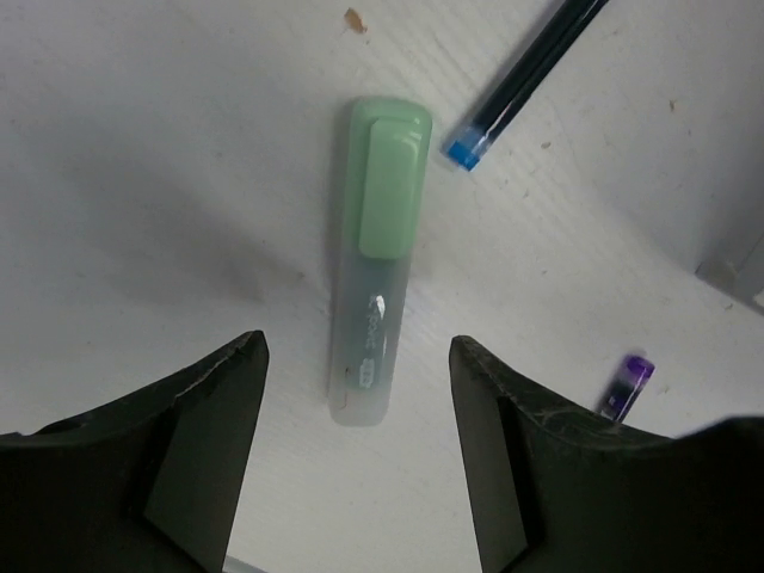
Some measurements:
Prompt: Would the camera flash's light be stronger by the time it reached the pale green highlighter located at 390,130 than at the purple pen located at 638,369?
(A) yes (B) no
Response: (A) yes

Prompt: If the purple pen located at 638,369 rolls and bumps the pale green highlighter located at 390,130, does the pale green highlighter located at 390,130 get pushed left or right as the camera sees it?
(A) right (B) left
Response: (B) left

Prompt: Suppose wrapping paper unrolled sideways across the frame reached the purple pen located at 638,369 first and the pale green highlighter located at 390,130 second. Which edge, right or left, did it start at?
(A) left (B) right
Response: (B) right

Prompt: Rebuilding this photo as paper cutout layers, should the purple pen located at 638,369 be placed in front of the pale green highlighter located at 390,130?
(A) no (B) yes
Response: (A) no

